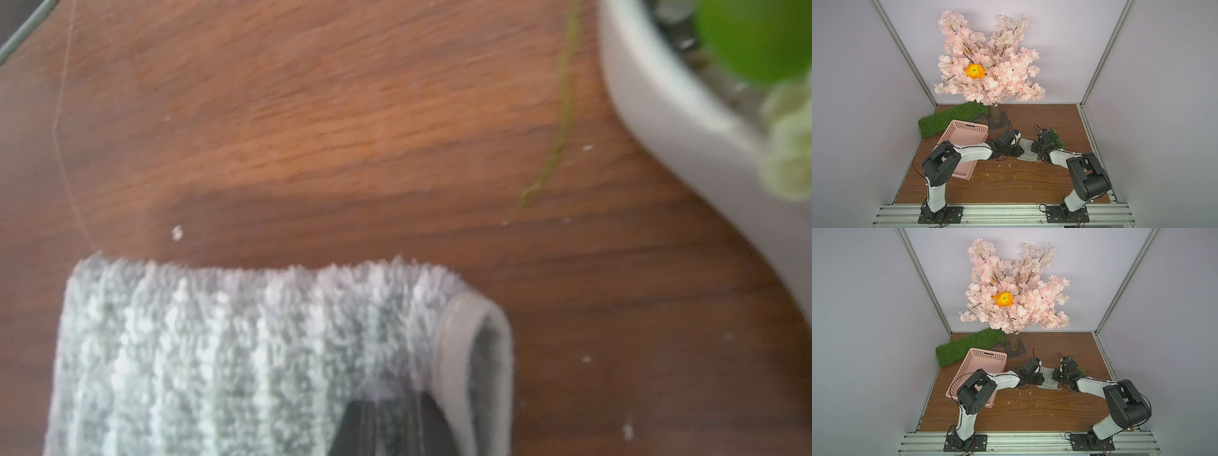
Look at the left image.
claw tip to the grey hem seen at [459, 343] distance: 3 cm
